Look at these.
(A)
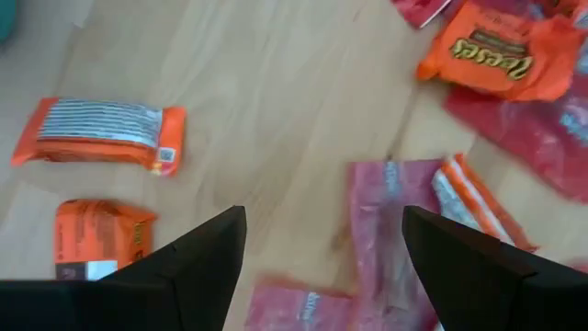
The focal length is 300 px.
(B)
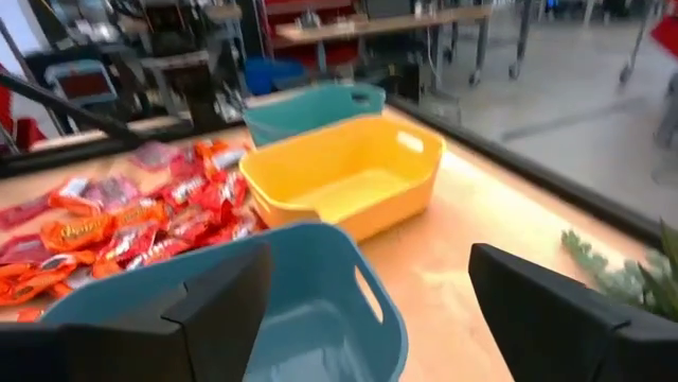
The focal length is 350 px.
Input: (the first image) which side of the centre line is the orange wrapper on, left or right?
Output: left
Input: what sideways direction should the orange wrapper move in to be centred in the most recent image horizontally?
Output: right
